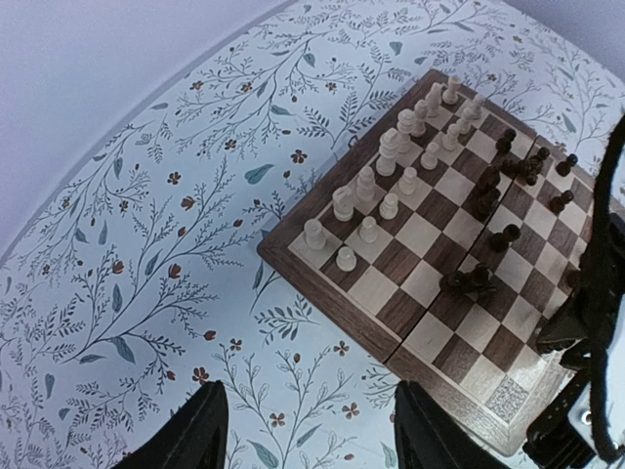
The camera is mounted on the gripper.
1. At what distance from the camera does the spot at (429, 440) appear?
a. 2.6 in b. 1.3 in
a
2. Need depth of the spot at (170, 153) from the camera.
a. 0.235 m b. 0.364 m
b
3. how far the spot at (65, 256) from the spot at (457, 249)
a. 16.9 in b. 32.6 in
a
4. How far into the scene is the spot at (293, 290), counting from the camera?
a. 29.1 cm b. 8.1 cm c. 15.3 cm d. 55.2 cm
a
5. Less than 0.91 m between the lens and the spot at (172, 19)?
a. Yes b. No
a
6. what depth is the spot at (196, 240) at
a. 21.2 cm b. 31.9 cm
b
